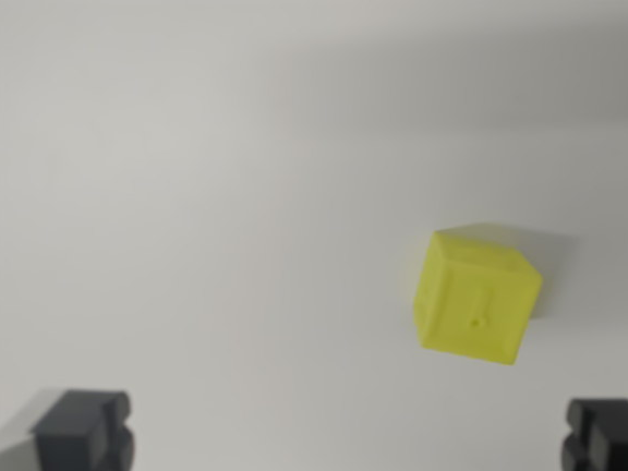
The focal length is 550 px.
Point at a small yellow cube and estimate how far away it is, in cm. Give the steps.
Pixel: (479, 288)
Edge pixels: (419, 285), (530, 313)
Span in pixels = sqrt((530 - 419)**2 + (313 - 285)**2) = 114 px
Physical span ~ 6.6 cm
Depth = focal length * physical span / span in pixels = 550 * 6.6 / 114 = 31.8 cm
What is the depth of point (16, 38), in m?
0.306
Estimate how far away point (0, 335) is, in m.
0.363
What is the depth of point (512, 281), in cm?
29.6
